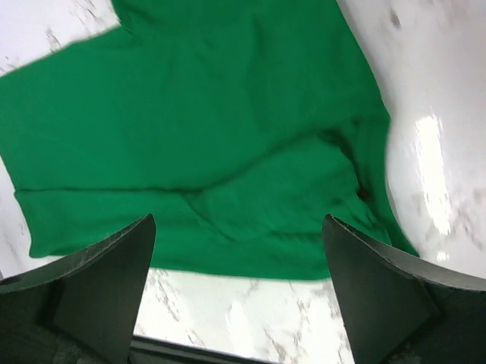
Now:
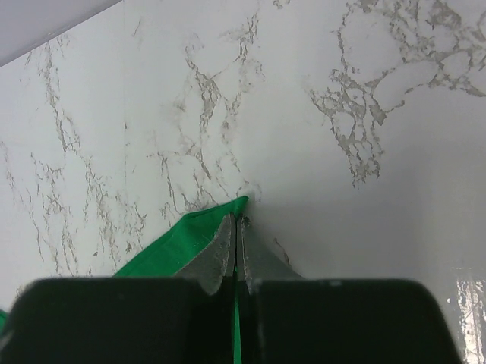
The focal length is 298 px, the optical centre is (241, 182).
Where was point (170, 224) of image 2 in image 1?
out of view
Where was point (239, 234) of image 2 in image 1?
on the gripper
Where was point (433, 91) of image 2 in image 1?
out of view
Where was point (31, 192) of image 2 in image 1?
out of view
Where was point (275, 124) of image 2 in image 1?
out of view
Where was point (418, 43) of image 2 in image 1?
out of view
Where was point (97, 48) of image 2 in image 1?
out of view
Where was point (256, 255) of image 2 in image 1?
on the gripper
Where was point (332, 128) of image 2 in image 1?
out of view
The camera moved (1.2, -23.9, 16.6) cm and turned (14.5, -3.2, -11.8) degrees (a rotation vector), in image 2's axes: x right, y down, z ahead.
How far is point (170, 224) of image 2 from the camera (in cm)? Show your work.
Same point in image 1: out of view, so can't triangulate
Depth by eye ≈ 18.0 cm
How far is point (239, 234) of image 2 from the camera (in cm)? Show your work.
Same point in image 1: it moves with the camera, so can't triangulate
Depth by eye ≈ 11.8 cm
